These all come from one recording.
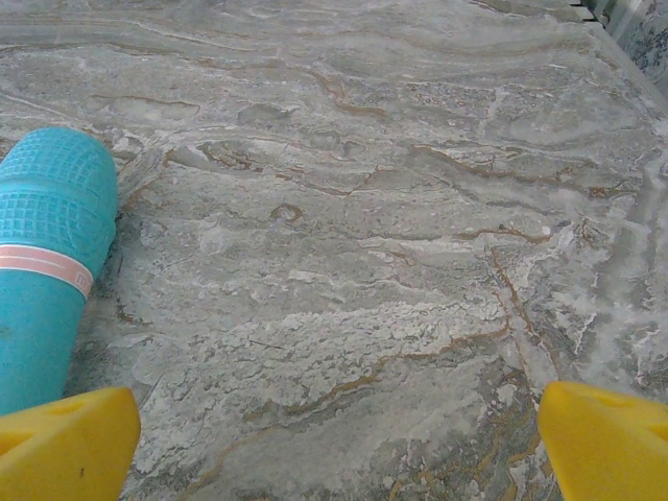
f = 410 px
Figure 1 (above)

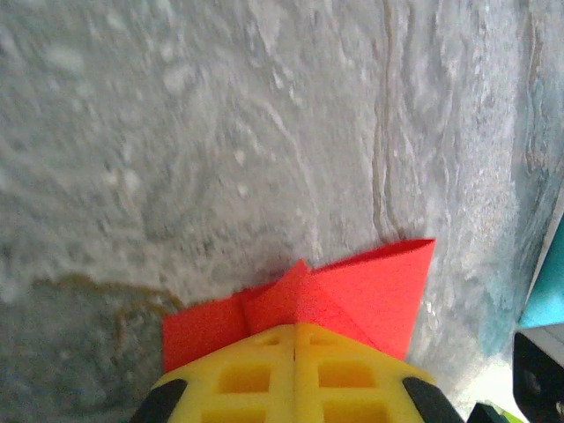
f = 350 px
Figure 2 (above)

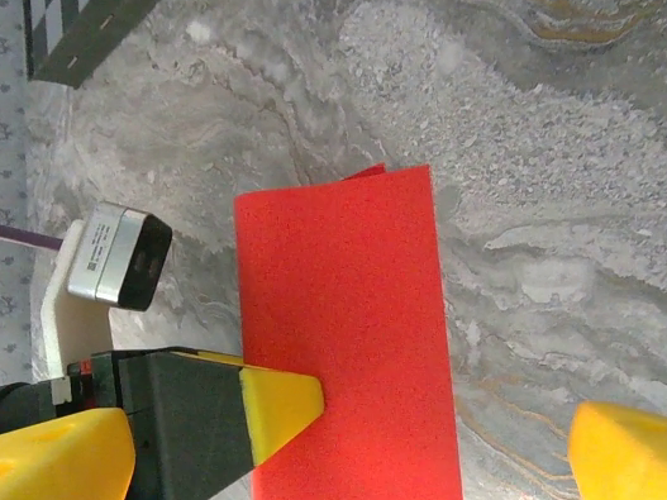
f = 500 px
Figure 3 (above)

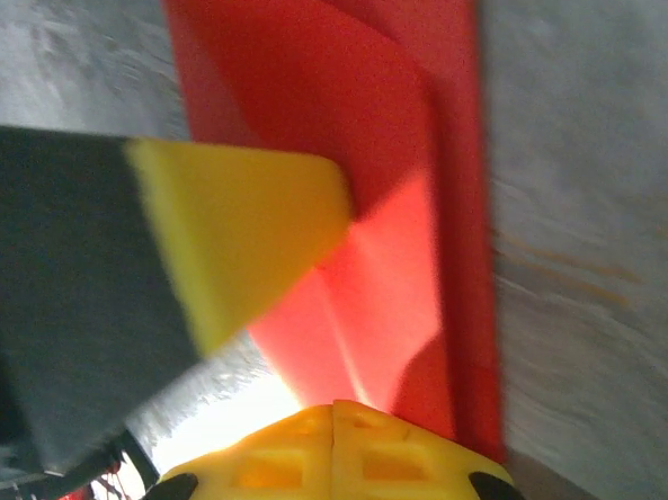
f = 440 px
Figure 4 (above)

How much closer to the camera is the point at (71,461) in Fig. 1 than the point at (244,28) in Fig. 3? 213 mm
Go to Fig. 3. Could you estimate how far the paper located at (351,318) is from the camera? 220 mm
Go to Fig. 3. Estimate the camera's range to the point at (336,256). 226 mm
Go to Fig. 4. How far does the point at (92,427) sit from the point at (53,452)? 8 mm
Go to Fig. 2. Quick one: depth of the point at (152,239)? 61 mm
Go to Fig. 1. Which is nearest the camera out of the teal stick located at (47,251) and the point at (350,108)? the teal stick located at (47,251)
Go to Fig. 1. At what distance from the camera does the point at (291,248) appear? 183 mm
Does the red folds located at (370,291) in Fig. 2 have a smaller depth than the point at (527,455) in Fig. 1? yes
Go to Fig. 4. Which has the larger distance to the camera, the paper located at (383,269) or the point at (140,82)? the point at (140,82)
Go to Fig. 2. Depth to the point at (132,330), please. 64 mm
